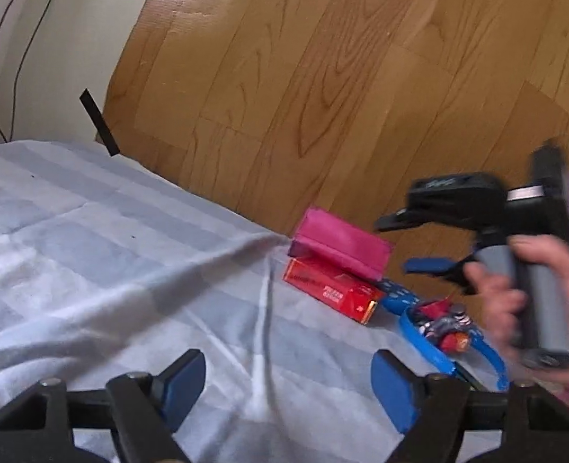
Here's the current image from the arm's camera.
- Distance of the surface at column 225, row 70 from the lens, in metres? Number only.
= 0.479
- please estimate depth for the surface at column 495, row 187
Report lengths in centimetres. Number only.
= 24.3
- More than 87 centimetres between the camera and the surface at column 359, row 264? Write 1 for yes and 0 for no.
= 0
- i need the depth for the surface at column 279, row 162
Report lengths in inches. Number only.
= 19.8
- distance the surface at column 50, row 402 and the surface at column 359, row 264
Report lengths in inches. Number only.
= 13.6
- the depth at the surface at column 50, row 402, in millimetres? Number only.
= 71
